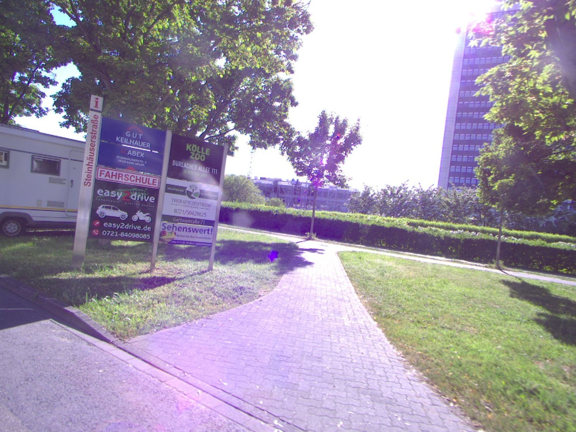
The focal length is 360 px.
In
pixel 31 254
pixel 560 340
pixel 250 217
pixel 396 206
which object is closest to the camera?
pixel 560 340

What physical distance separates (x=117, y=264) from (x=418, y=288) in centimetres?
759

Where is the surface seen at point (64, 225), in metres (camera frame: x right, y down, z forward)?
(-6.70, 0.28, 10.56)

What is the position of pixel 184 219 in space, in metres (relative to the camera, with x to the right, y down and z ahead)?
(-2.24, 0.08, 7.69)

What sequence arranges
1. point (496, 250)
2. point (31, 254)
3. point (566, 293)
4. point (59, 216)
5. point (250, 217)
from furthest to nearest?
point (250, 217) → point (496, 250) → point (566, 293) → point (59, 216) → point (31, 254)

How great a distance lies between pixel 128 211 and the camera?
276 inches

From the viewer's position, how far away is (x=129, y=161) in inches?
276

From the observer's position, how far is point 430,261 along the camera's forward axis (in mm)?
17446

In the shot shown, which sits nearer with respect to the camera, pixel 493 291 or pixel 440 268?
pixel 493 291

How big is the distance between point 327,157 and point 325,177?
1.22m

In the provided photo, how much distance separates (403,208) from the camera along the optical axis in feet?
130

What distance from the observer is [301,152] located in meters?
22.6

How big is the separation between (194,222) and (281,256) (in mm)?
5142

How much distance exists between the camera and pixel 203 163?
7.82 meters

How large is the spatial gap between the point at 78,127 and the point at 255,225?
524 inches

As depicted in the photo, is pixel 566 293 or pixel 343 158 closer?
pixel 566 293

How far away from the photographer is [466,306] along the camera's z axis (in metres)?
7.82

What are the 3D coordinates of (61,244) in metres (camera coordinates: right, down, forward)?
(-6.06, 0.73, 9.41)

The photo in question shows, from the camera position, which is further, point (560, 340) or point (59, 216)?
point (59, 216)

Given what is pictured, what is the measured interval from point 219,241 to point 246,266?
15.7 feet

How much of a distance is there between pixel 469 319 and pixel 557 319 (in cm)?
248

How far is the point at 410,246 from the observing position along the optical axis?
75.3 feet

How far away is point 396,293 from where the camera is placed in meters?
8.34
